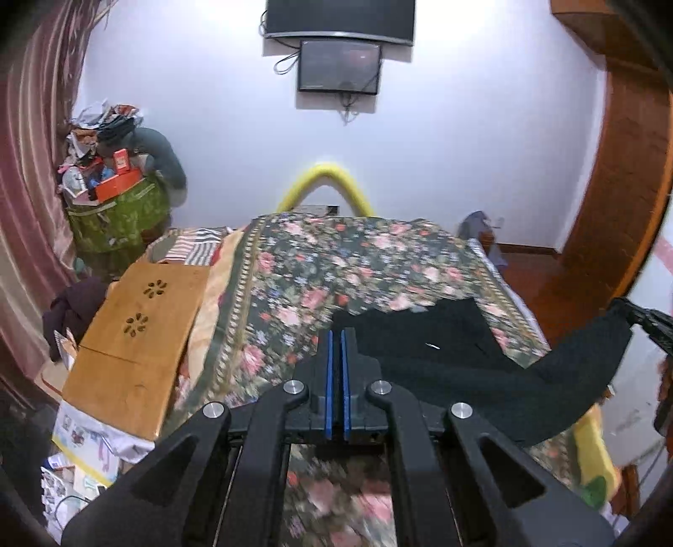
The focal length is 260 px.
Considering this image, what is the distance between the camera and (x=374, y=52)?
0.91 m

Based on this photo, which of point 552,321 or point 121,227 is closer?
point 121,227

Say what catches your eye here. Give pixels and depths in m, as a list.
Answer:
- bed [358,261]: 0.705 m

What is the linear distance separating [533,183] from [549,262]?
79.4 centimetres

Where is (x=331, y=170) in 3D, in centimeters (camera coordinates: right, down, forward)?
(-3.9, -55.8, 135.9)

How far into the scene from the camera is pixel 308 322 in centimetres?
54.5

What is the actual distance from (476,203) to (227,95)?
168.1 centimetres

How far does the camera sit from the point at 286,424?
6.5 cm

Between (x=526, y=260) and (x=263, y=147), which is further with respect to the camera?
(x=526, y=260)

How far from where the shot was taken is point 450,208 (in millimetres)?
1565

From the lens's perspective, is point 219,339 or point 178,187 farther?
point 178,187

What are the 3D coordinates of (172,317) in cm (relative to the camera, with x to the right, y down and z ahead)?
(-40.8, 11.4, 53.6)

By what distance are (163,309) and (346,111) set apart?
1230 mm

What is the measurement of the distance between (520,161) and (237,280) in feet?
6.06

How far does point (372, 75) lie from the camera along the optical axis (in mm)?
989

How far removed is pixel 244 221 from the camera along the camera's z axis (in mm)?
1528

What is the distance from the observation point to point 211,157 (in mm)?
1255

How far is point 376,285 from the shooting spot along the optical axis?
63.7cm
